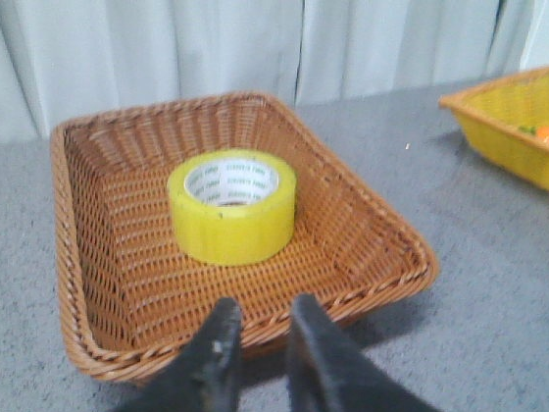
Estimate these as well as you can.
If the robot picked up the brown wicker basket at (135, 296), it would carry it to the yellow basket at (527, 95) by moving it to the right in the frame.
Left/right direction to push the brown wicker basket at (135, 296) to the tape: right.
toward the brown wicker basket at (135, 296), the camera-relative depth direction for the yellow basket at (527, 95): closer
Sliding the yellow basket at (527, 95) over to the tape would move it in the image in this vertical direction: down.
